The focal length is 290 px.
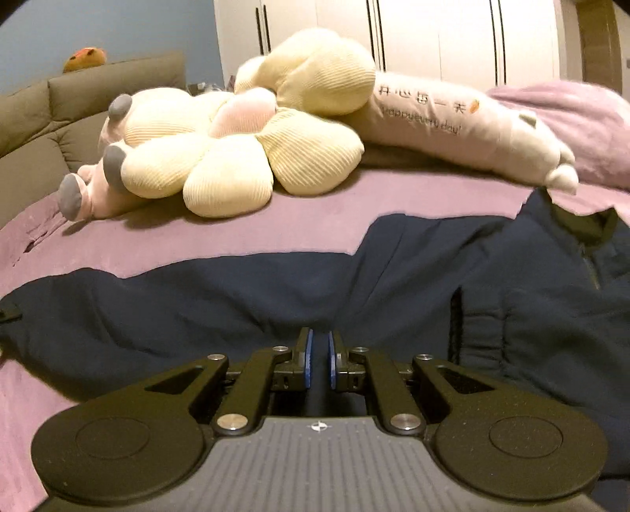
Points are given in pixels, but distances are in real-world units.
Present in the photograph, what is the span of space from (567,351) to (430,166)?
1.494 feet

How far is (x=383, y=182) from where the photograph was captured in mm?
460

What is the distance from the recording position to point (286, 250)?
0.32 m

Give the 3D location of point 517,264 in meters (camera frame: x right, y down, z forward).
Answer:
(0.157, 0.000, 0.199)

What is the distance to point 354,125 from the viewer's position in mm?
474

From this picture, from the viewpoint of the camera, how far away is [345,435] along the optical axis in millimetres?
53

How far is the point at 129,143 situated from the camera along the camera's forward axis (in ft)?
1.45

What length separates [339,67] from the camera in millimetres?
400

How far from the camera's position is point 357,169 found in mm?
523

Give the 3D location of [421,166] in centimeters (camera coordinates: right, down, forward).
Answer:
(18.6, -18.3, 50.7)

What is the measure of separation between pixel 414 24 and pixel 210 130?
167.3 centimetres

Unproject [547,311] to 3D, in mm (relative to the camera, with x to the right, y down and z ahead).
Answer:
(133, 28, 135)

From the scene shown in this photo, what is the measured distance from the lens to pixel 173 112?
1.601 ft

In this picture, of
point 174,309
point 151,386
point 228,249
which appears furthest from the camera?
point 228,249

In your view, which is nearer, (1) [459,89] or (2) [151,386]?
(2) [151,386]

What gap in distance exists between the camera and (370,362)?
8.9cm

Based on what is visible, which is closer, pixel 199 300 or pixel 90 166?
pixel 199 300

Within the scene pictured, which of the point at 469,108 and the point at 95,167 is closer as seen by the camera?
the point at 469,108

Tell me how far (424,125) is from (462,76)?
153.2 cm

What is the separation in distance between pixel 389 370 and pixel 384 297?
0.340ft

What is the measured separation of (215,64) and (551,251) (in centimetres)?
244.6

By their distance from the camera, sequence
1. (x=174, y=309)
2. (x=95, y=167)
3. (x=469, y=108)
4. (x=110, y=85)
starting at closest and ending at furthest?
(x=174, y=309), (x=469, y=108), (x=95, y=167), (x=110, y=85)

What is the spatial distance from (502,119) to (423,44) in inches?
60.58
